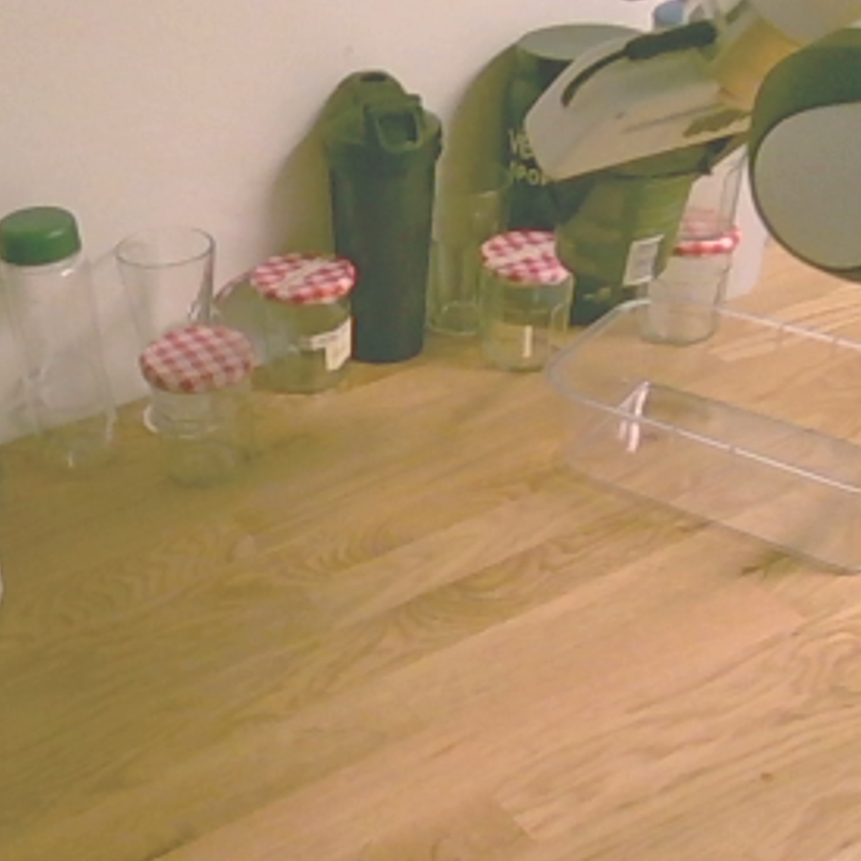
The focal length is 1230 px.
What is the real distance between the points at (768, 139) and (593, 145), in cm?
15.6
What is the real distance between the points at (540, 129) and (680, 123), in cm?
7.3
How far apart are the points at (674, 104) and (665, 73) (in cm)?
2.3
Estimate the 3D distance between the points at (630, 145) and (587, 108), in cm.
5.3
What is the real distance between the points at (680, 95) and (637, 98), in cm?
2.8
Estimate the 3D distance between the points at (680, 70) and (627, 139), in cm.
4.7
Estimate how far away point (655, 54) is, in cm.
57.2
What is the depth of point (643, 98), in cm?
58.4
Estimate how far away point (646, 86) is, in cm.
58.2
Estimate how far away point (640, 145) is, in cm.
64.2
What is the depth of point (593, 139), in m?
0.610
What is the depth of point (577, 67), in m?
0.595
